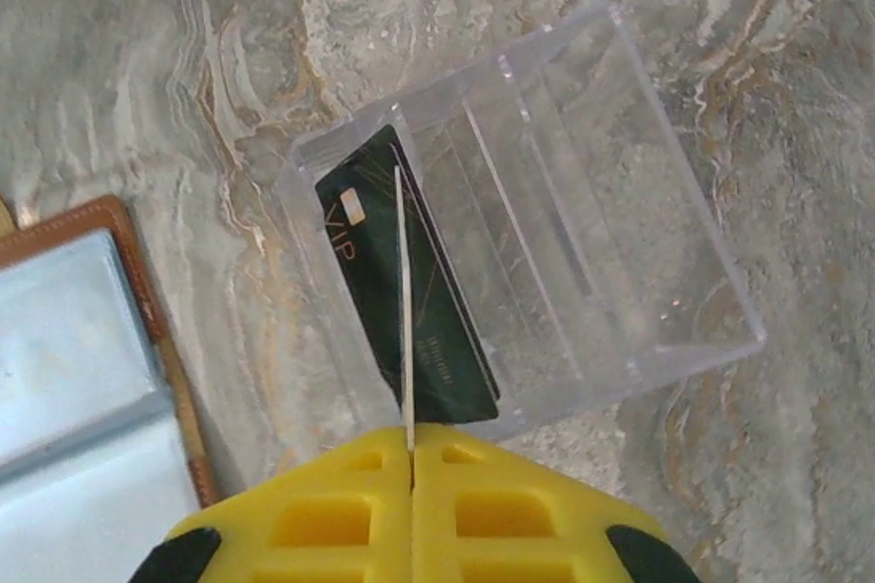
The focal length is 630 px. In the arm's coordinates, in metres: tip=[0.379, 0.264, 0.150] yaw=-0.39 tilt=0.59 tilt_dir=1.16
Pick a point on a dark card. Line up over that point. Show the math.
Dark card: pixel (450, 349)
Spot straight below the gripper: (407, 386)
Offset right in the picture ≈ 0.013 m
Offset up in the picture ≈ 0.012 m
Picture right, in the arm's axes = (cos(yaw), sin(yaw)) = (cos(-0.39), sin(-0.39)) = (0.925, -0.380)
Picture up, in the arm's axes = (-sin(yaw), cos(yaw)) = (0.380, 0.925)
Move = offset right × picture right + offset up × picture up = 0.013 × (0.925, -0.380) + 0.012 × (0.380, 0.925) = (0.017, 0.006) m
Target = tip + move = (0.379, 0.264) + (0.017, 0.006) = (0.396, 0.270) m
Length of the move = √(0.017² + 0.006²) = 0.018 m
Lined up before moving (within 0.02 m)? 0.018 < 0.02, so yes
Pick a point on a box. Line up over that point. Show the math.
Box: pixel (596, 252)
Spot straight below the gripper: (407, 386)
Offset right in the picture ≈ 0.069 m
Offset up in the picture ≈ 0.042 m
Picture right, in the arm's axes = (cos(yaw), sin(yaw)) = (cos(-0.39), sin(-0.39)) = (0.925, -0.380)
Picture up, in the arm's axes = (-sin(yaw), cos(yaw)) = (0.380, 0.925)
Move = offset right × picture right + offset up × picture up = 0.069 × (0.925, -0.380) + 0.042 × (0.380, 0.925) = (0.080, 0.013) m
Target = tip + move = (0.379, 0.264) + (0.080, 0.013) = (0.459, 0.277) m
Length of the move = √(0.080² + 0.013²) = 0.081 m
Lined up before moving (within 0.02 m)? 0.081 ≥ 0.02, so no
